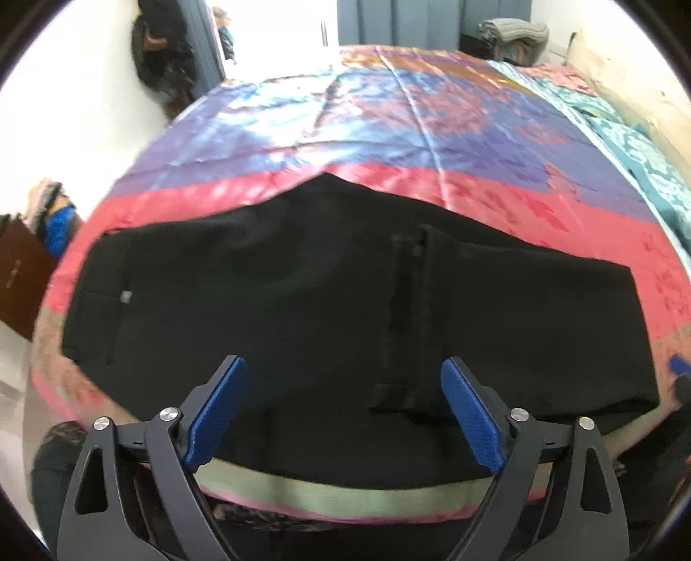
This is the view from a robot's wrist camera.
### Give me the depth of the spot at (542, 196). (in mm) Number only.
290

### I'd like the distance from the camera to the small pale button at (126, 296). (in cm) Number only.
23.4

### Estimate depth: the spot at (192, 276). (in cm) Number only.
23.7

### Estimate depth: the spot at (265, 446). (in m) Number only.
0.157

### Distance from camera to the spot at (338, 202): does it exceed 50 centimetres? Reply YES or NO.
NO.

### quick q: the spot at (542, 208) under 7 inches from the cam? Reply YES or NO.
NO.

